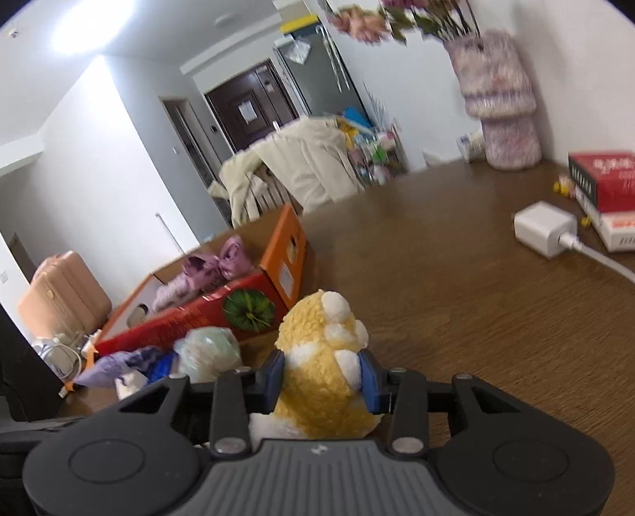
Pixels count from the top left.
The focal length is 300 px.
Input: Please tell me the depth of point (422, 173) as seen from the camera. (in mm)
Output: Looks like 546 millimeters.
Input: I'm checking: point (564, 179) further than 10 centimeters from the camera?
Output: yes
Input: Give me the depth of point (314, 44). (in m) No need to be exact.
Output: It's about 2.30 meters away.
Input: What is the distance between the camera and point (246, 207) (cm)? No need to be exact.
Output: 110 centimeters.
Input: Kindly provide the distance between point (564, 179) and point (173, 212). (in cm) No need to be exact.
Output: That's roughly 291 centimeters.
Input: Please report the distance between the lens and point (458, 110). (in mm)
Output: Close to 713 millimeters.
